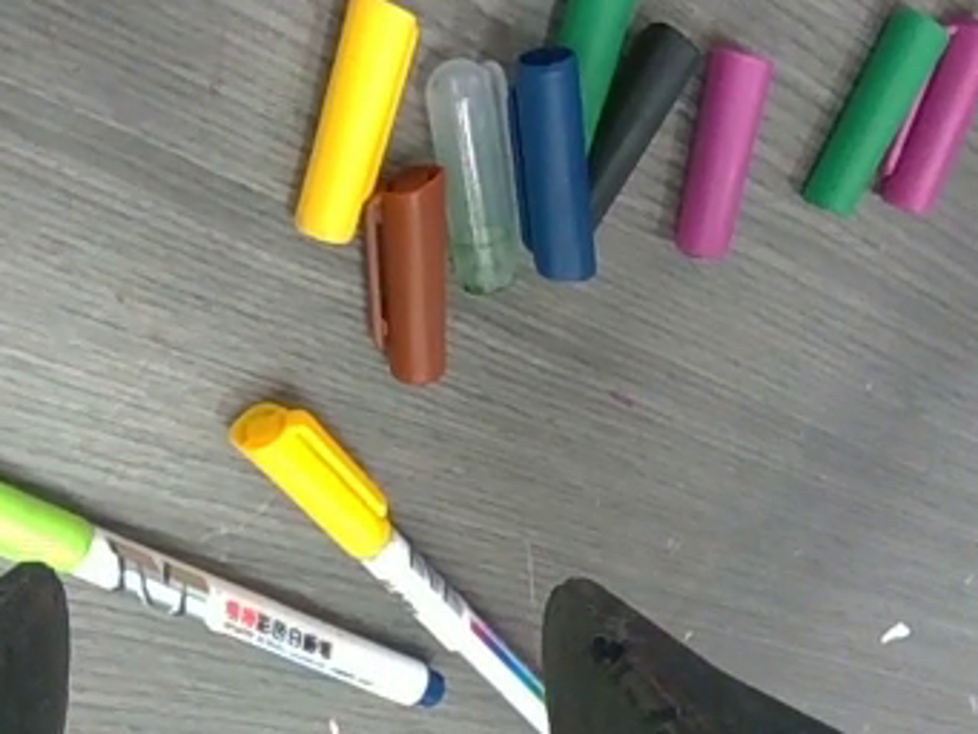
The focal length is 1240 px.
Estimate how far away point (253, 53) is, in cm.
20.6
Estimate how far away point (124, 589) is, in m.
0.237
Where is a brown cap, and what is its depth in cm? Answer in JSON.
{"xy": [408, 270], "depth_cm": 22.7}
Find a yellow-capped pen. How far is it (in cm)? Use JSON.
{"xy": [382, 560], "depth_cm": 25.9}
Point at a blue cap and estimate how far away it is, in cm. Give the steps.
Position in the image: (554, 164)
Edge pixels: (542, 50), (562, 278)
Size in pixels = sqrt((562 - 542)^2 + (278 - 50)^2) = 229 px
Real size ≈ 4.1 cm
Distance = focal length * real size / size in pixels = 1240 * 4.1 / 229 = 22.2 cm
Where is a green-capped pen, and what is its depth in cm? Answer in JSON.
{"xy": [153, 580], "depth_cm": 23.8}
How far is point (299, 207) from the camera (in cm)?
21.8
